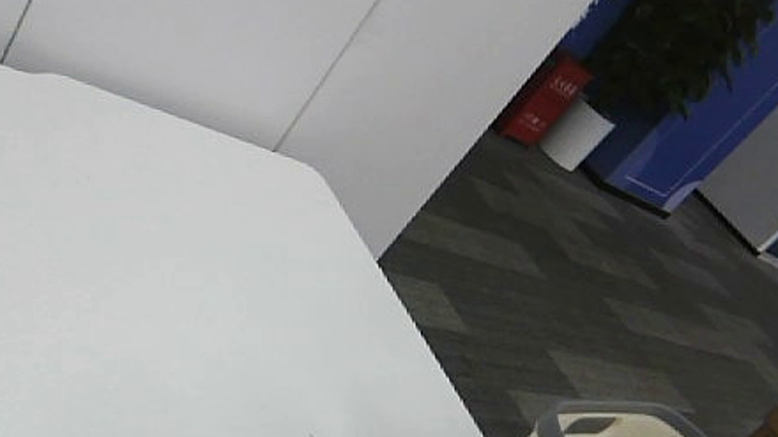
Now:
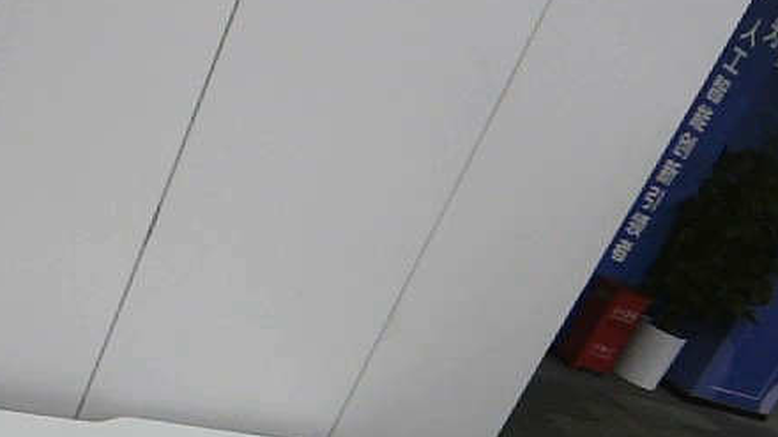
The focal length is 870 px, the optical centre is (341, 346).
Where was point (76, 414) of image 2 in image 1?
[1, 59]
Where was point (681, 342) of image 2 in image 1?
[610, 126]
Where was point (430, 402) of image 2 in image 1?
[388, 128]
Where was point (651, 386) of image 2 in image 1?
[571, 167]
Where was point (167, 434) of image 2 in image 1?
[104, 106]
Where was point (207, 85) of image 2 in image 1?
out of view
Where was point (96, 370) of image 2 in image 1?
[26, 13]
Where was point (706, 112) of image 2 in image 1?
out of view
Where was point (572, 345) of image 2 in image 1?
[504, 112]
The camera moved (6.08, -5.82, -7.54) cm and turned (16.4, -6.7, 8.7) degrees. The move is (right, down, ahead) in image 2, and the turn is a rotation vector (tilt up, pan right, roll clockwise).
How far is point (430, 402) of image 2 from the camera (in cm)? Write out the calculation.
Same point in image 1: (388, 128)
Lens distortion: small
Corrected for the turn = (388, 128) rotated by (-16.4, 6.7, -8.7) degrees = (474, 368)
Shift in x = 474 - 430 = 44 px
Pixels from centre = 474 - 341 = 133 px
Depth = (focal length × move right - pixels from centre × move ahead) / shift = (870 × 6.08 - 133 × (-7.54)) / 44 = (5289.6 - (-1002.82)) / 44 = 6292.42 / 44 = 143.0 cm
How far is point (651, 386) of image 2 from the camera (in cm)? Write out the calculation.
Same point in image 1: (571, 167)
Lens distortion: small
Corrected for the turn = (571, 167) rotated by (-16.4, 6.7, -8.7) degrees = (666, 375)
Shift in x = 666 - 651 = 15 px
Pixels from centre = 666 - 341 = 325 px
Depth = (focal length × move right - pixels from centre × move ahead) / shift = (870 × 6.08 - 325 × (-7.54)) / 15 = (5289.6 - (-2450.5)) / 15 = 7740.1 / 15 = 516.0 cm
